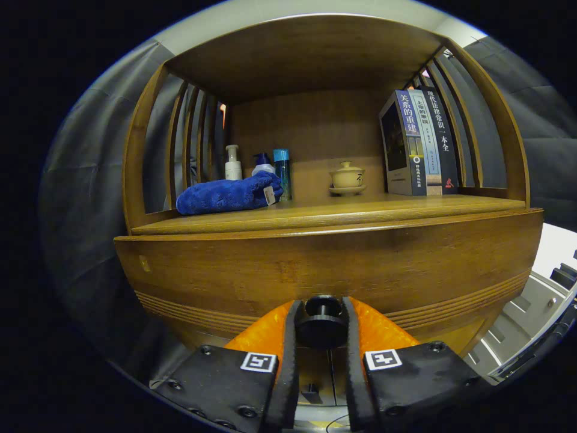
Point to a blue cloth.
(x=226, y=195)
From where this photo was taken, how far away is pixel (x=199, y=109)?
About 46.0 cm from the camera.
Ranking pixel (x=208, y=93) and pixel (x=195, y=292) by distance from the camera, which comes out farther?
It's pixel (x=208, y=93).
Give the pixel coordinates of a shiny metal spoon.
I can't spot any shiny metal spoon.
